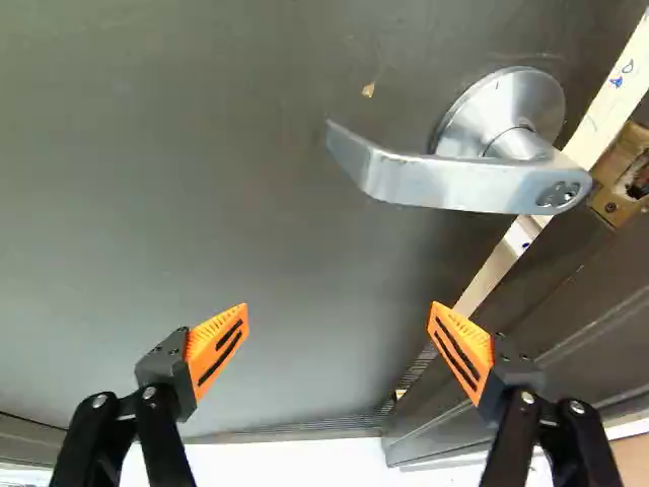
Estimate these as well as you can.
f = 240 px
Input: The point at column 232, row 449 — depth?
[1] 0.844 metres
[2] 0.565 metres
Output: 1
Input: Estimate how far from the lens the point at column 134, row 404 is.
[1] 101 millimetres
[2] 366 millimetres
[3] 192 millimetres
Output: 1
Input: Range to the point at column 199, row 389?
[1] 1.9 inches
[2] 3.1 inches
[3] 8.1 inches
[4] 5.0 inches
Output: 4
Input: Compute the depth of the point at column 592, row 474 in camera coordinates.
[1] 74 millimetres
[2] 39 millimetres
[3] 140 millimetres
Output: 1
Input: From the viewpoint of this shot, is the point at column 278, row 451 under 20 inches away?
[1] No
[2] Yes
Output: 1
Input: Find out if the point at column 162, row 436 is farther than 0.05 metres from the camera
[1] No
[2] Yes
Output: 2
